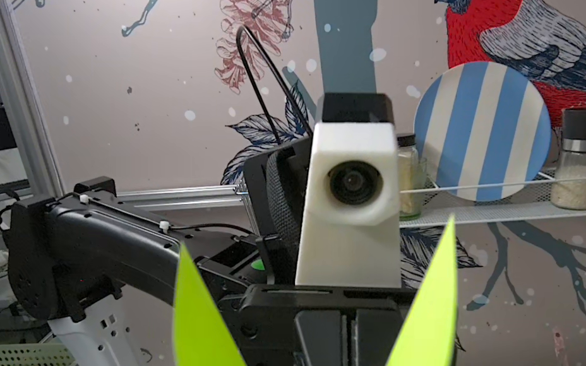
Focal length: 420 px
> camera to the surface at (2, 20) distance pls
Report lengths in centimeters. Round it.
70 cm
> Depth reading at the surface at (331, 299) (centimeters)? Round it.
19 cm
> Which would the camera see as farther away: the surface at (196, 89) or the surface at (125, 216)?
the surface at (196, 89)
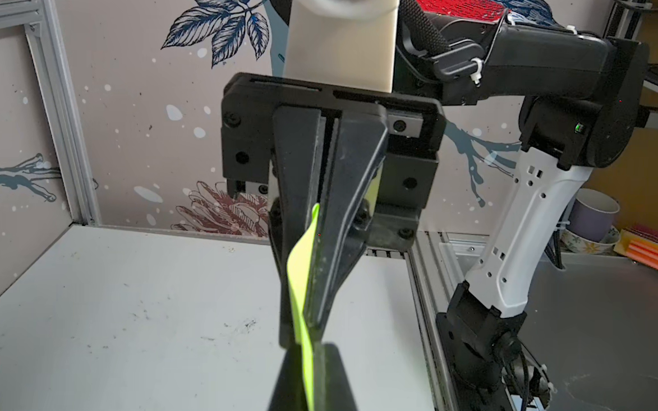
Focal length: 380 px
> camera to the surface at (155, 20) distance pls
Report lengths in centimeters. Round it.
64 cm
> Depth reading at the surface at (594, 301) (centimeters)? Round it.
74 cm
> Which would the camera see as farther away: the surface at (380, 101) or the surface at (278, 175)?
the surface at (380, 101)
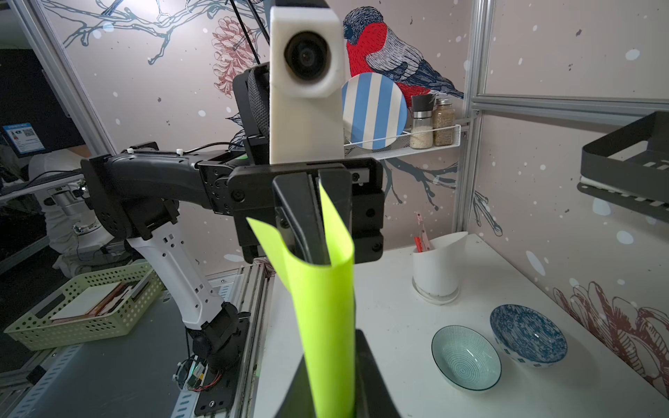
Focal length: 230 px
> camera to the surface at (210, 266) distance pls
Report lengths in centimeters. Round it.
82 cm
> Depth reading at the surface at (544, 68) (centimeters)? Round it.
51 cm
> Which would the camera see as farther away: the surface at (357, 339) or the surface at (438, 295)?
the surface at (438, 295)
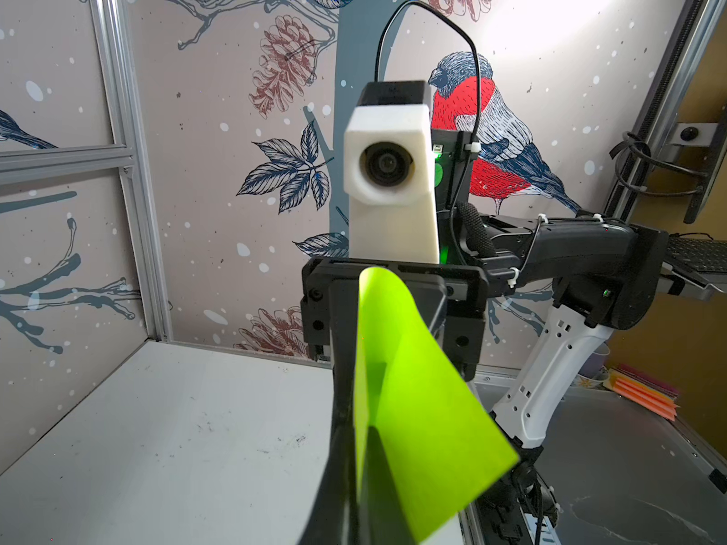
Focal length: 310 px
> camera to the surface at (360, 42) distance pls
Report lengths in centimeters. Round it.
55 cm
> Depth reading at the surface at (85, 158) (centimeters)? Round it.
53 cm
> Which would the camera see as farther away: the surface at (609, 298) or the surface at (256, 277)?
the surface at (256, 277)
